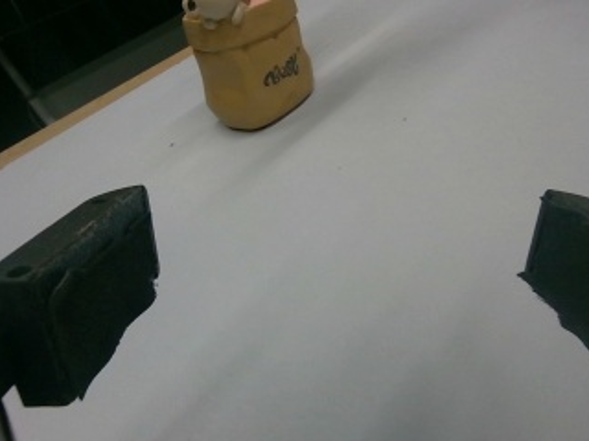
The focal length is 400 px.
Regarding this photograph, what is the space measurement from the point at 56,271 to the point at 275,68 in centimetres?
23.5

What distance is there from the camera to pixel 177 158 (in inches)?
11.62

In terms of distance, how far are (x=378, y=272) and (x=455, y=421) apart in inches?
2.65

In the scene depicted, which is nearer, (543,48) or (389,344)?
(389,344)

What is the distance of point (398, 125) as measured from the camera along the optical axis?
0.253 metres

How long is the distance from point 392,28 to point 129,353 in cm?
34.5

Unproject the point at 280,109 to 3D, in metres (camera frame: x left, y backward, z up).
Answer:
(0.010, -0.288, 0.080)

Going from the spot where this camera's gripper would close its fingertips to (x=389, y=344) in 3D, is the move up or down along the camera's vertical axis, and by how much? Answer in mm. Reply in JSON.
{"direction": "down", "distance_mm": 41}

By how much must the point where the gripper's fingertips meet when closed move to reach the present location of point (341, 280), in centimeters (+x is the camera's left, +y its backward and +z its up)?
(-0.6, -6.7, -2.1)

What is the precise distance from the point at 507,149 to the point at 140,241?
0.650 ft

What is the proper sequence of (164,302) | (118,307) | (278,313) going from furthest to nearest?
(164,302)
(278,313)
(118,307)

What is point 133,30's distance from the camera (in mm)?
1648

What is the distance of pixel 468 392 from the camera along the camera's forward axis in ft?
0.433

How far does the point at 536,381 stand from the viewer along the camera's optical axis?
0.421ft

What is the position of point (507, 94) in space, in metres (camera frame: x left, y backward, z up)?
(-0.136, -0.247, 0.080)

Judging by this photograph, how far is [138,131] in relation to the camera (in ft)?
1.141

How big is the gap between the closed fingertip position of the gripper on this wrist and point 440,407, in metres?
0.068

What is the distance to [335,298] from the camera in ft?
0.568

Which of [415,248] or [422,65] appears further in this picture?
[422,65]

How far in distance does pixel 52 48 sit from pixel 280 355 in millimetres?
1700

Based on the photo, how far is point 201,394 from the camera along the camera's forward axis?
0.158m

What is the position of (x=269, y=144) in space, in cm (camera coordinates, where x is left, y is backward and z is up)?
(1.7, -27.6, 5.3)

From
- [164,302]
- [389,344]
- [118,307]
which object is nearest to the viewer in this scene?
[118,307]

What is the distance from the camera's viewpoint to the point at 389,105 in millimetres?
273

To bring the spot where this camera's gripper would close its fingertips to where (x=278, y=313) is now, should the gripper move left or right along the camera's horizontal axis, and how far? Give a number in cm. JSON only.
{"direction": "left", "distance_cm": 2.2}

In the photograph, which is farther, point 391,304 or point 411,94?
point 411,94

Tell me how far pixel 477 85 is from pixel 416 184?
10.8 centimetres
